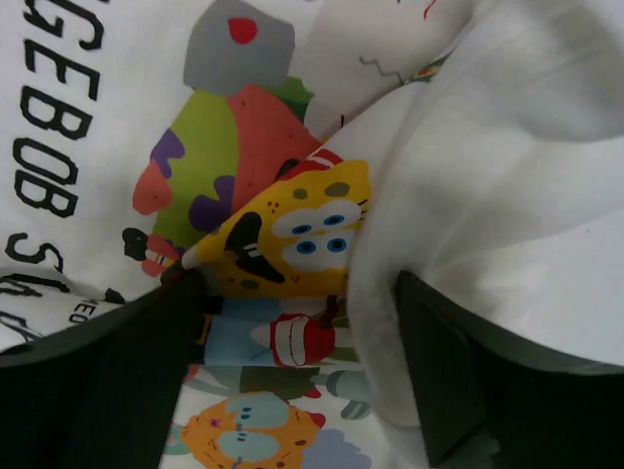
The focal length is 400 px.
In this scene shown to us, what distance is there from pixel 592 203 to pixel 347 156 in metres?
0.084

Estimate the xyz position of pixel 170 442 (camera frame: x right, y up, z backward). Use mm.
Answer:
(-69, -100, -189)

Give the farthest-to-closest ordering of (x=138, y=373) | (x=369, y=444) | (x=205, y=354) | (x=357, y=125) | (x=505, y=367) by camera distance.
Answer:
(x=369, y=444)
(x=205, y=354)
(x=357, y=125)
(x=138, y=373)
(x=505, y=367)

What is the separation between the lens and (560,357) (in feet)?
0.239

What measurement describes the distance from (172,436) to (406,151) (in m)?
0.169

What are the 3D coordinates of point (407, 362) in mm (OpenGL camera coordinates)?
(32, -43, -131)

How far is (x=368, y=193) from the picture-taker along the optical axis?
4.96 inches

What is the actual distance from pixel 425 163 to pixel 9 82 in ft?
0.424

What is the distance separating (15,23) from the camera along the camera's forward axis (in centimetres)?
11.3

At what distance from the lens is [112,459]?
0.276 feet

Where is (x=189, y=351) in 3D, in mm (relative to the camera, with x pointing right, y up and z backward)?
(-41, -39, -132)

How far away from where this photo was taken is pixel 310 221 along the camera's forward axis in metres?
0.131

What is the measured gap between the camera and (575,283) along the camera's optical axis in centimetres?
14.6

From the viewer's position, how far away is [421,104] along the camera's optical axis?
0.377 ft

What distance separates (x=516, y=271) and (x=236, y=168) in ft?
0.350

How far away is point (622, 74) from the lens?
0.364 ft

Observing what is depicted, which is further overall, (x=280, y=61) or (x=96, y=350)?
(x=280, y=61)

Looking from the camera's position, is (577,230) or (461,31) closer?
(461,31)

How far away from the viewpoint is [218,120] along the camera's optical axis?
0.413ft

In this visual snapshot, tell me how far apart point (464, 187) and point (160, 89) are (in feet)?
0.331

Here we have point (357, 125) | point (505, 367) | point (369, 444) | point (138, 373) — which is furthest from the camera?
point (369, 444)

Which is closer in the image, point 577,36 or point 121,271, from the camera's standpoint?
point 577,36

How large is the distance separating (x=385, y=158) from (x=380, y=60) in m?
0.029
